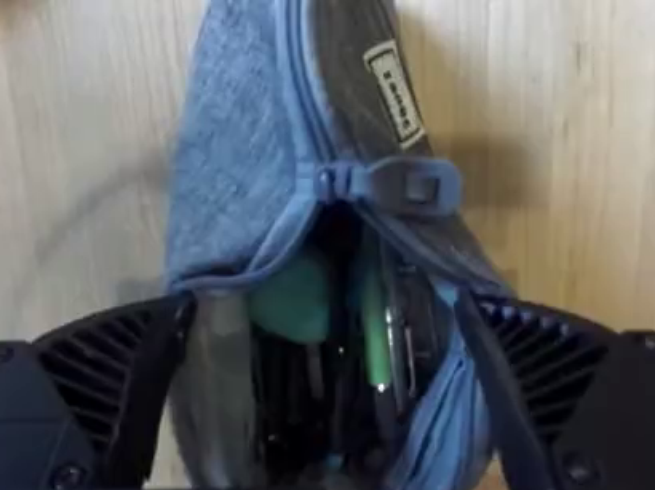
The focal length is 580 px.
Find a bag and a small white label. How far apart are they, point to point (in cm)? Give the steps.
Bag: at (304, 158), depth ≈ 20.1 cm
Small white label: at (382, 58), depth ≈ 22.4 cm
Offset across the image ≈ 5.2 cm
Depth offset = 22.4 − 20.1 = 2.3 cm
Straight-line distance = √(offset across the image² + depth offset²) = √(5.2² + 2.3²) = 5.7 cm
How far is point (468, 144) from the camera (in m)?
0.262
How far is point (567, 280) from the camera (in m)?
0.276
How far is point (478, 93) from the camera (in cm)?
25.8
